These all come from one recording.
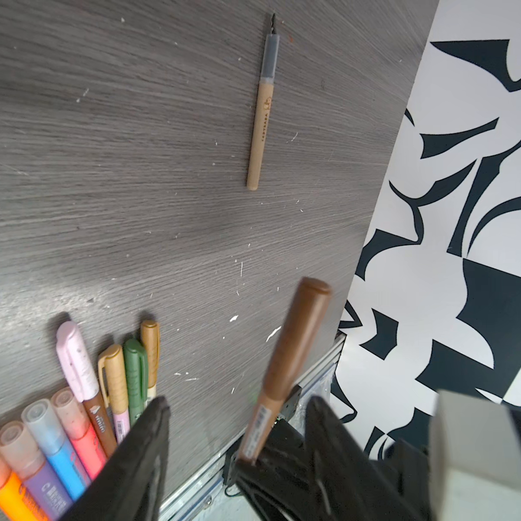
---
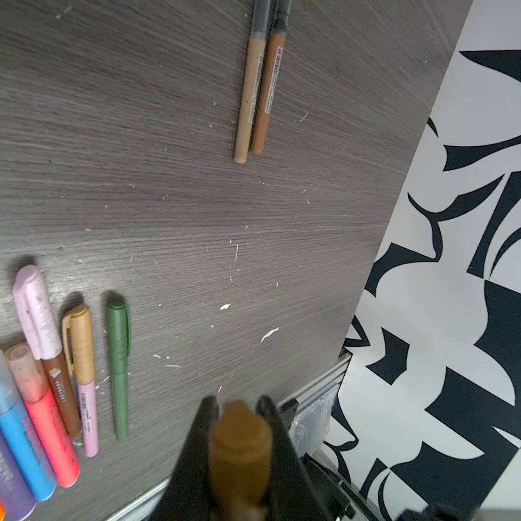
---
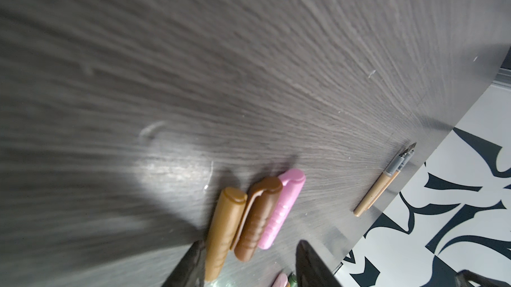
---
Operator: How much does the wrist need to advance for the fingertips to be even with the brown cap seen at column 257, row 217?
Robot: 0.015 m.
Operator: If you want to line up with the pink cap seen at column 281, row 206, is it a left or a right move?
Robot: Right.
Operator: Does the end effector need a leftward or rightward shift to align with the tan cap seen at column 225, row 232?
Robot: Left.
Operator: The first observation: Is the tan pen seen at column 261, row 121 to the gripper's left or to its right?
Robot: Right.
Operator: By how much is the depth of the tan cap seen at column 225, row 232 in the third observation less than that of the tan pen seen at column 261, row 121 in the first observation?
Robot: 0.149 m.
